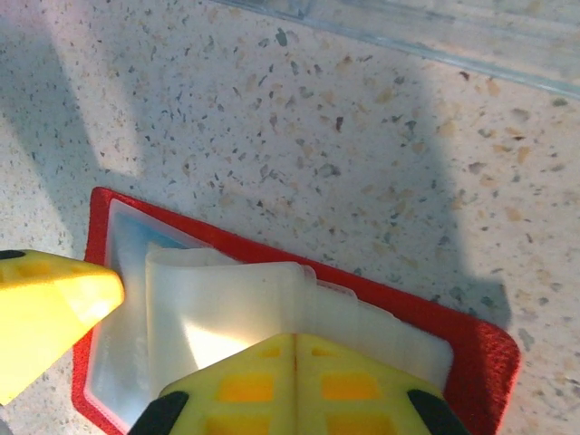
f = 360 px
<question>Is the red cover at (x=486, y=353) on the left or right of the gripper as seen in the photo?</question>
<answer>Right</answer>
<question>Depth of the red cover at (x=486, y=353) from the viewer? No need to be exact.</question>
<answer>75 mm</answer>
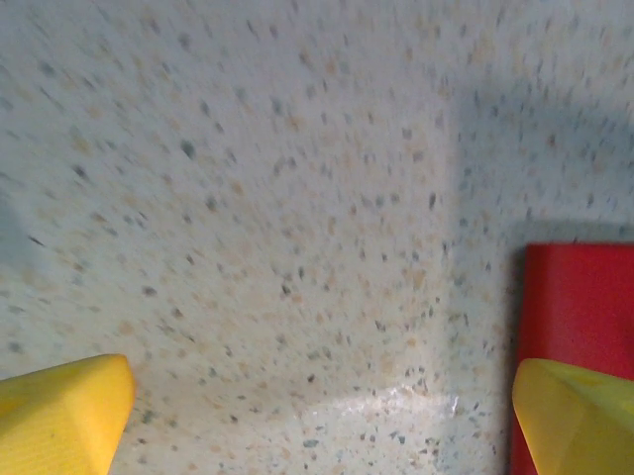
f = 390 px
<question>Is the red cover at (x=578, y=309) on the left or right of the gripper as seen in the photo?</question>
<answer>Right</answer>
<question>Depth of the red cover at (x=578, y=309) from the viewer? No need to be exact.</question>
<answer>116 mm</answer>
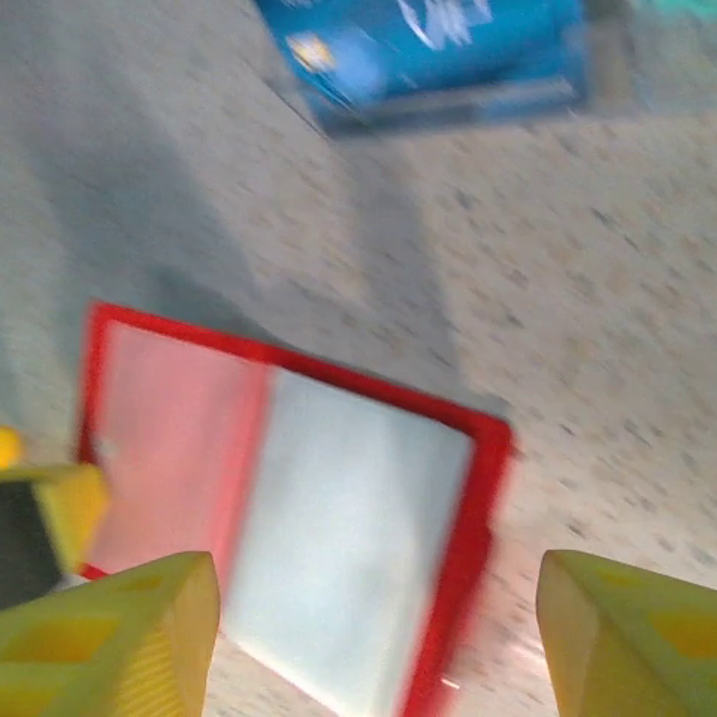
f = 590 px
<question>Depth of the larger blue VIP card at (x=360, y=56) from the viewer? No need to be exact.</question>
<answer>162 mm</answer>
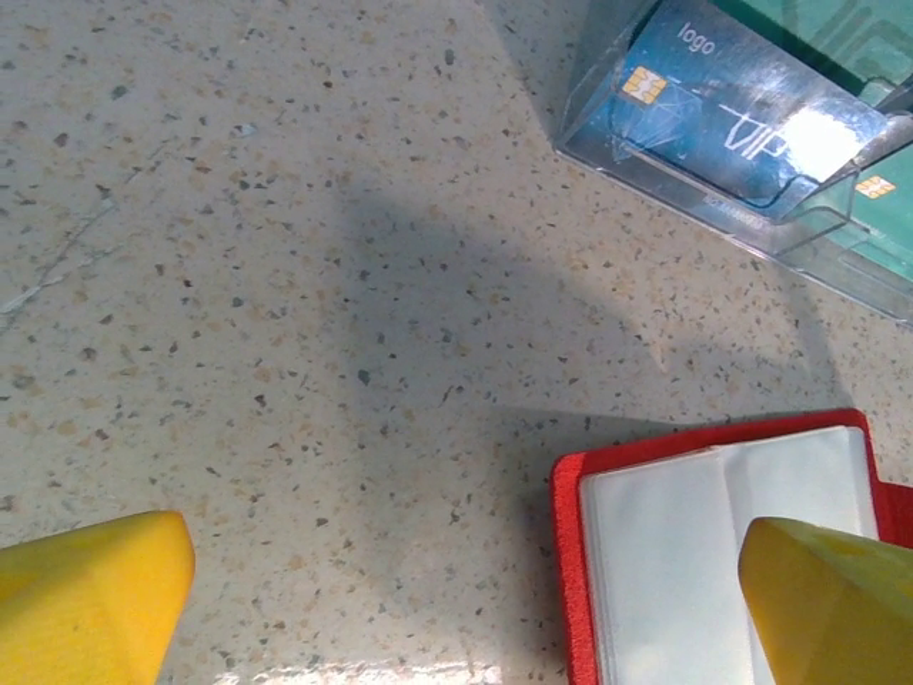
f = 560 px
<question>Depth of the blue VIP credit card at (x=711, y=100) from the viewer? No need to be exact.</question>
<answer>169 mm</answer>
